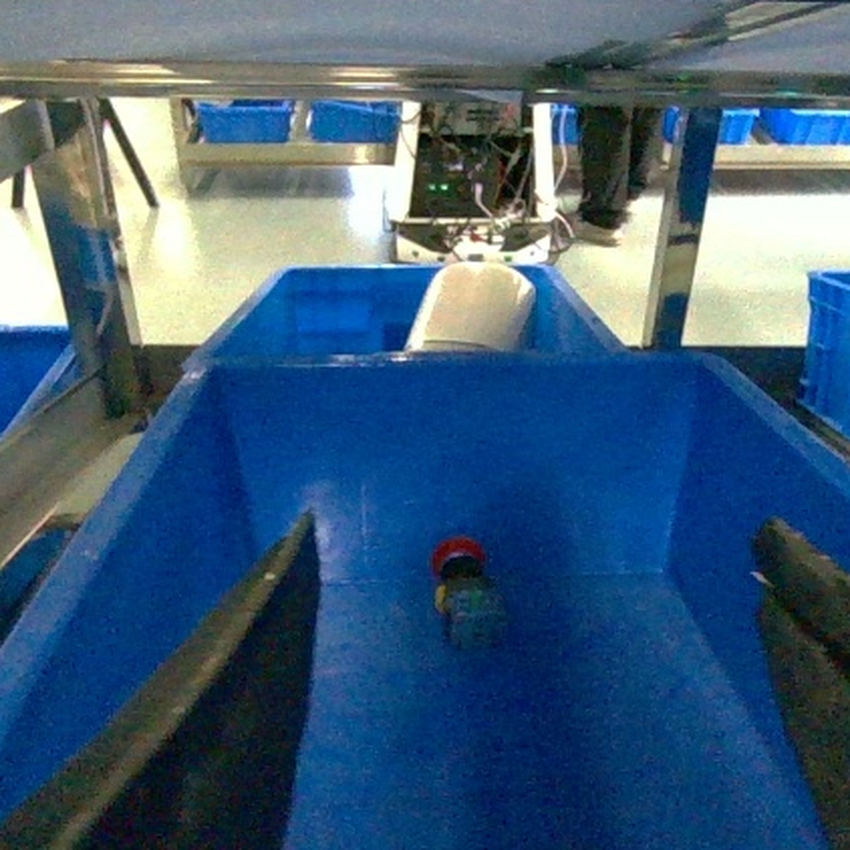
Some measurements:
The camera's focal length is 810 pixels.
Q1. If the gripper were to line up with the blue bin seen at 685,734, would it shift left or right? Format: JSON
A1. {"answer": "right"}

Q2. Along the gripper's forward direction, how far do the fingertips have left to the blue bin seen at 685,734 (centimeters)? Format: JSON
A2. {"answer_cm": 22.2}

